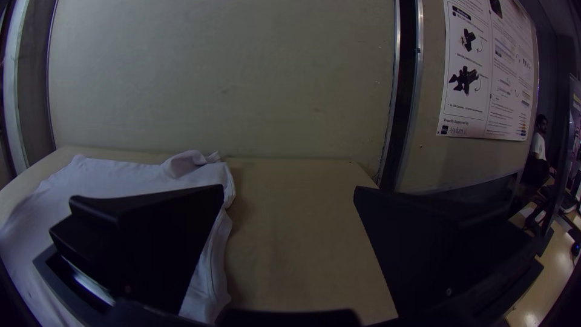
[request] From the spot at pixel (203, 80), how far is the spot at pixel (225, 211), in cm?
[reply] It comes to 37.0 centimetres.
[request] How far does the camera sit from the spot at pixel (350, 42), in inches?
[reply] 20.7 inches or so.
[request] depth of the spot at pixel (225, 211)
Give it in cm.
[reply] It's about 34.3 centimetres away.
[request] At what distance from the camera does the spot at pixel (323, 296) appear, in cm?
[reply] Close to 19.5 centimetres.
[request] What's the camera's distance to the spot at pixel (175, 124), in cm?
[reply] Maybe 55.9 centimetres.
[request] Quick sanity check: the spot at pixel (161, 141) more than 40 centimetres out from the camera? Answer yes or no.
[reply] yes
